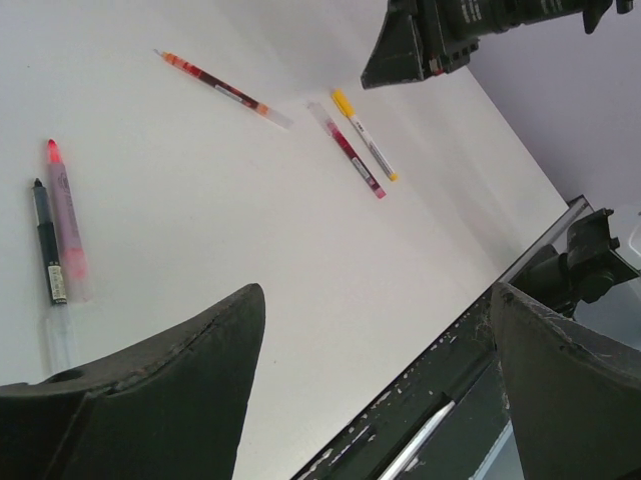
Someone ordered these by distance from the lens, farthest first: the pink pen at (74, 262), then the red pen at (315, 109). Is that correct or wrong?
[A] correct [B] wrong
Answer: B
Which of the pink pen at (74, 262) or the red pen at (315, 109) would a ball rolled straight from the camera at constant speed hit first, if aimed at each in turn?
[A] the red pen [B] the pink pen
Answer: B
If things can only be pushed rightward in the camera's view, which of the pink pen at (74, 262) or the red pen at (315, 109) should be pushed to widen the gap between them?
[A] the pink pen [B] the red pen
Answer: B
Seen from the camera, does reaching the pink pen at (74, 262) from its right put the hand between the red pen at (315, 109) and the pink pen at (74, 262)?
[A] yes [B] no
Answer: A
